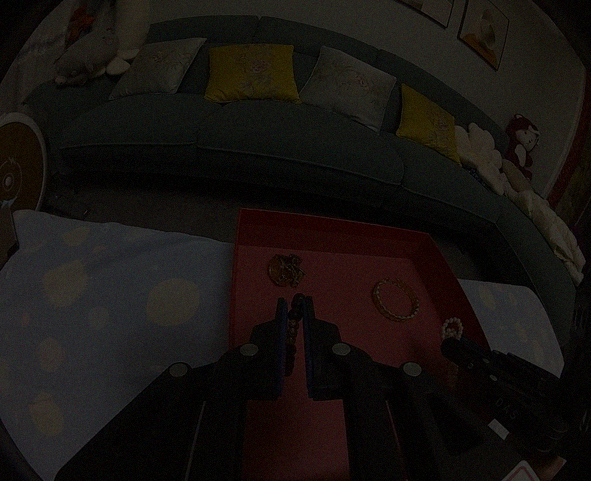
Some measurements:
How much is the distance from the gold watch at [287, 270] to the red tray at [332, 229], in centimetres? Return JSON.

{"result_cm": 6.7}

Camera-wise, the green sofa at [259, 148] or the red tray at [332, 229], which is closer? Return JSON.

{"result": "red tray"}

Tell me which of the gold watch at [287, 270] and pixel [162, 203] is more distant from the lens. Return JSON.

{"result": "pixel [162, 203]"}

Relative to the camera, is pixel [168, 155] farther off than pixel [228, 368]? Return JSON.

{"result": true}

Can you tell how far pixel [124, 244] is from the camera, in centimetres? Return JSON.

{"result_cm": 19.5}

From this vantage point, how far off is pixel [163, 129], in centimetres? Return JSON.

{"result_cm": 56.2}

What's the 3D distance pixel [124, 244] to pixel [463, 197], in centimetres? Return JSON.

{"result_cm": 108.2}

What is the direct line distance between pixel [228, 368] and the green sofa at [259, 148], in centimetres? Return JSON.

{"result_cm": 65.8}

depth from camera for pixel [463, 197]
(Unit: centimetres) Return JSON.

{"result_cm": 76.8}

